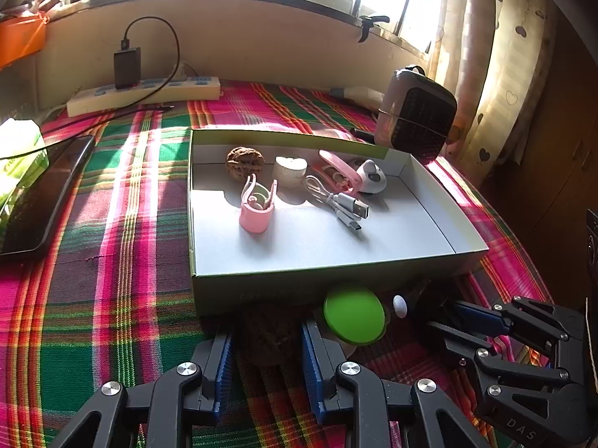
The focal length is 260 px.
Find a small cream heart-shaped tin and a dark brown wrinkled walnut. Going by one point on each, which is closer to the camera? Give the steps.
Small cream heart-shaped tin: pixel (290, 170), depth ≈ 19.8 cm
Dark brown wrinkled walnut: pixel (267, 338), depth ≈ 10.7 cm
Depths: 10.7 < 19.8
Closer: dark brown wrinkled walnut
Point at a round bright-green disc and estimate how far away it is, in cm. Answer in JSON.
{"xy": [354, 315], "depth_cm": 11.1}
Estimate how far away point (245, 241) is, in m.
0.164
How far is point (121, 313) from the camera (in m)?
0.120
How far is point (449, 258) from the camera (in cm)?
14.9
